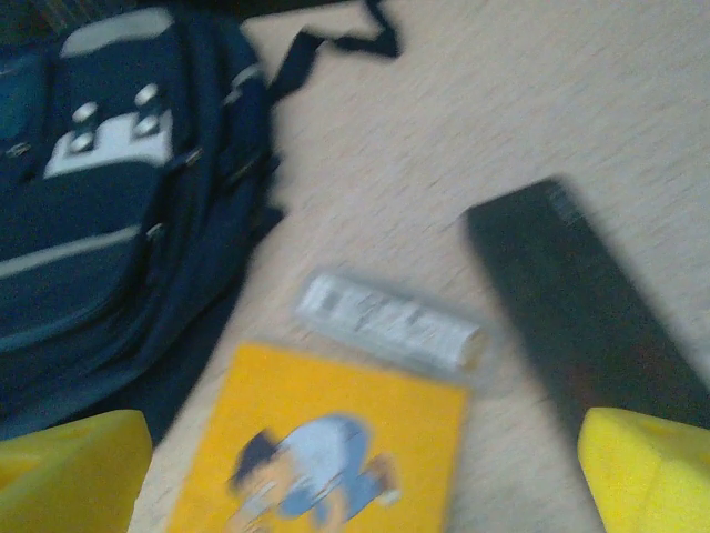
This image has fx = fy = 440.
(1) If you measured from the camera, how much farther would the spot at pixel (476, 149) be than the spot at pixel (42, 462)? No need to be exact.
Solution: 25 cm.
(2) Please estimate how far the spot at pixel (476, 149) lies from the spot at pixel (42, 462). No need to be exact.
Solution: 31 cm.
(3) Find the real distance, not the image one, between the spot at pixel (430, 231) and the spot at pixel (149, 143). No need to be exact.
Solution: 24 cm.
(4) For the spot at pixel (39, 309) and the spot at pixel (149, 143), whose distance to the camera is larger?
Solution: The spot at pixel (149, 143).
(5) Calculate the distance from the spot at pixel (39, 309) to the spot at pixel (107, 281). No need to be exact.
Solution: 5 cm.
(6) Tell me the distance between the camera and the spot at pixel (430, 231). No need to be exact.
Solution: 30 cm.
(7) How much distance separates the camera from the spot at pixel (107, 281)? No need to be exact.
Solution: 26 cm.
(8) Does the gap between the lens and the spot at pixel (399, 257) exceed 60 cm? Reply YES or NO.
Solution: NO.
